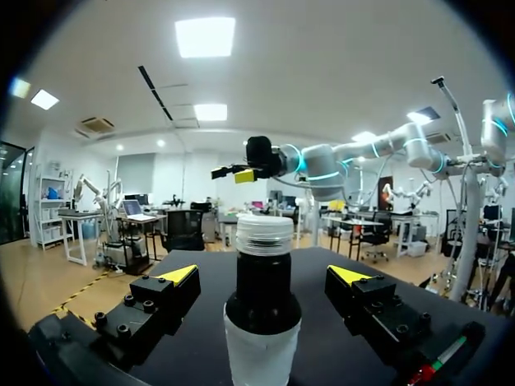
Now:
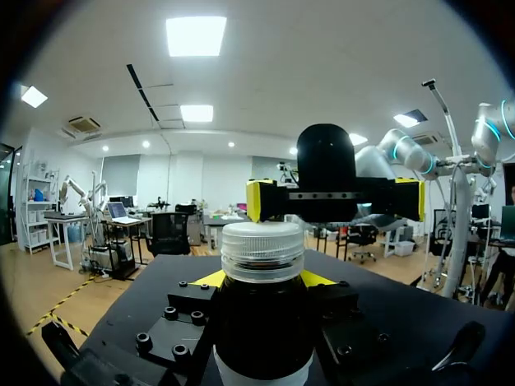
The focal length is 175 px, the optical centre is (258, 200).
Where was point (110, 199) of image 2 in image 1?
[125, 197]
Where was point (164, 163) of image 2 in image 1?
[179, 161]
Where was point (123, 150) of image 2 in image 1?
[138, 149]
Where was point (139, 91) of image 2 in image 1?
[152, 92]
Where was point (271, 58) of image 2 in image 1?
[282, 57]
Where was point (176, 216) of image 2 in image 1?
[191, 214]
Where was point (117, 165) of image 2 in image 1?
[132, 164]
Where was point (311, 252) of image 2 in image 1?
[320, 249]
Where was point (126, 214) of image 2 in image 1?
[141, 211]
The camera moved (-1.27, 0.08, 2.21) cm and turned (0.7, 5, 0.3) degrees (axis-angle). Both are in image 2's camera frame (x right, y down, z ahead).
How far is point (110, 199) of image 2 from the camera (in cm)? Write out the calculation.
Same point in image 1: (125, 197)
Lens distortion: too large to triangulate
Depth by eye ~ 259.0 cm
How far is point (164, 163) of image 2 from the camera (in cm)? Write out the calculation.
Same point in image 1: (179, 161)
Lens distortion: too large to triangulate
Depth by eye ~ 324.5 cm
